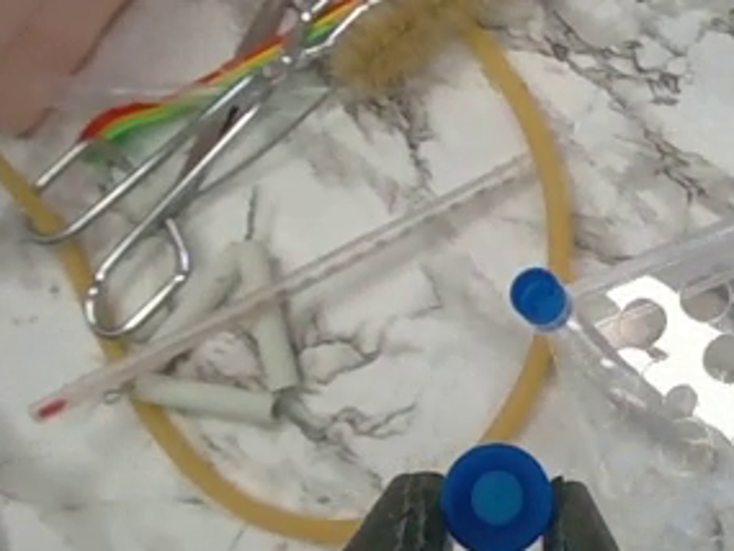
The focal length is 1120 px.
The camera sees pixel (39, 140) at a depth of 46.7 centimeters.
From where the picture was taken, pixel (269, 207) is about 42.2 centimeters away.
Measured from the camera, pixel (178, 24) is 46.9 centimeters away.
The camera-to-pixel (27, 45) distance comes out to 45.1 centimeters.
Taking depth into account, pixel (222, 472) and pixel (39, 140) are 16.0 centimeters apart.
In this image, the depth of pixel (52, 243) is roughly 44.5 centimeters.
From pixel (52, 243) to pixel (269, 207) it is 8.6 centimeters.
